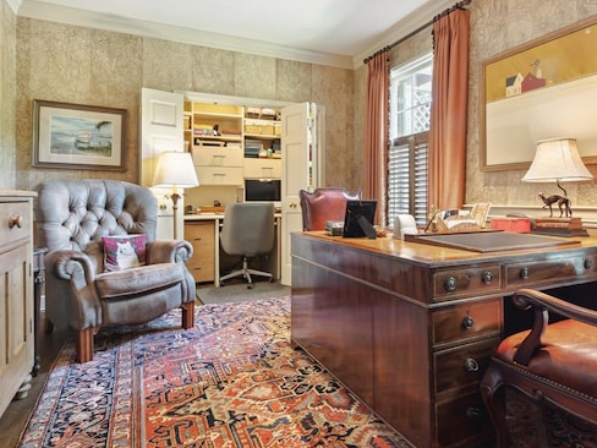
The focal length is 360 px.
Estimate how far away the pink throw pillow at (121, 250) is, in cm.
276.2
